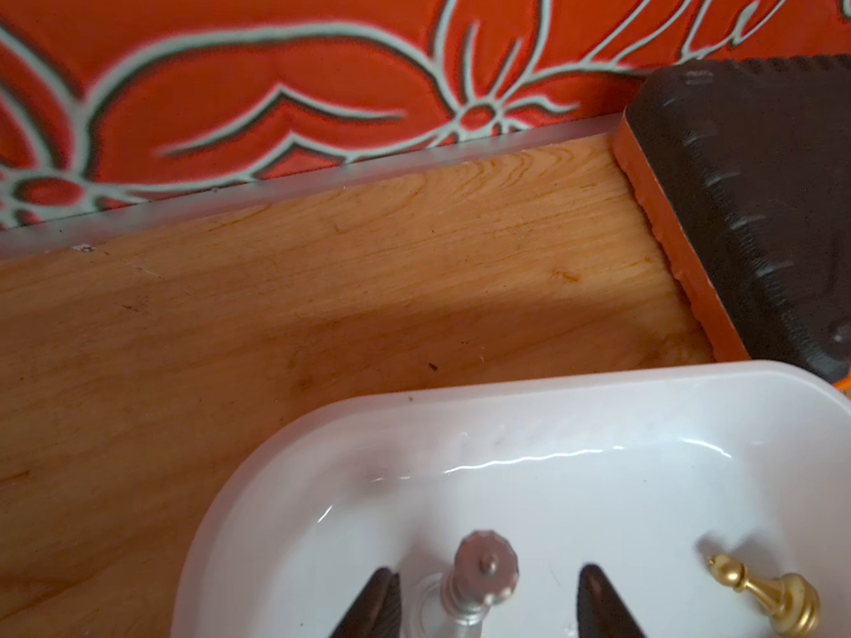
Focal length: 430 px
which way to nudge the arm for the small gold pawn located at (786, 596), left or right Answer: right
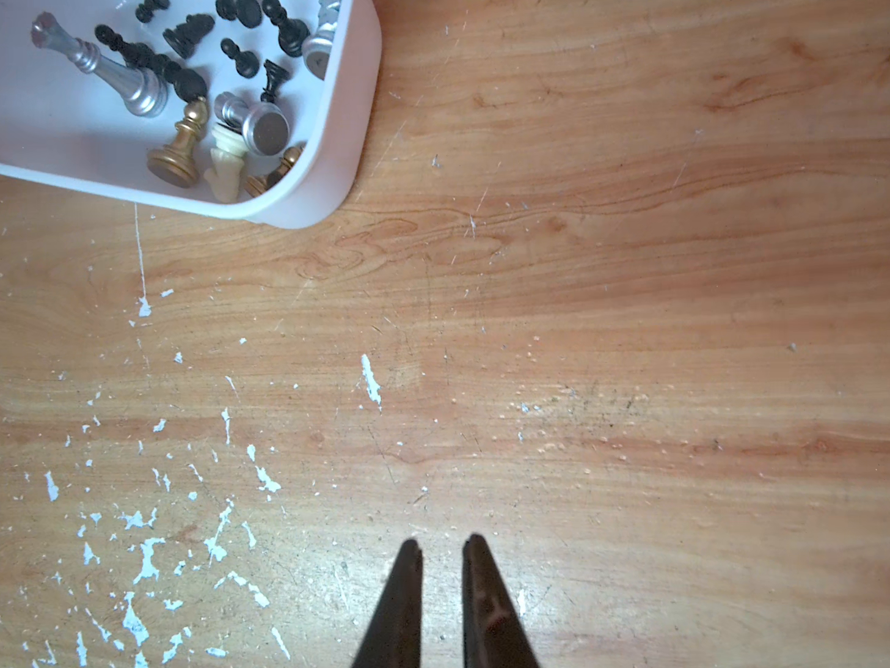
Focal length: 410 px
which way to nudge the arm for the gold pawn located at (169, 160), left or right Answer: left
